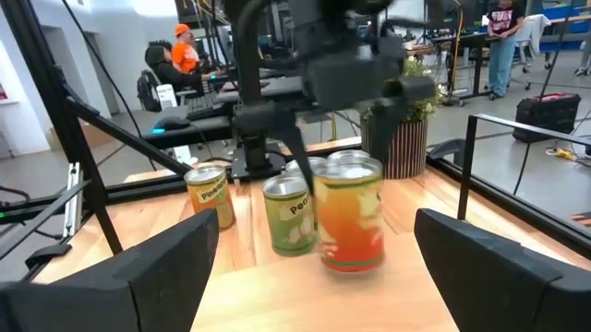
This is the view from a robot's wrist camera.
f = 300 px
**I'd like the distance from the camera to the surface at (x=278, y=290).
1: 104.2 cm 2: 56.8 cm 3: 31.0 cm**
3

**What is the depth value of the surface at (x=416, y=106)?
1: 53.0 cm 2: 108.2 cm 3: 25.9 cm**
1

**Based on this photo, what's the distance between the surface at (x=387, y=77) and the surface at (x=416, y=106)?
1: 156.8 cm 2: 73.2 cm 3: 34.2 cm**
3

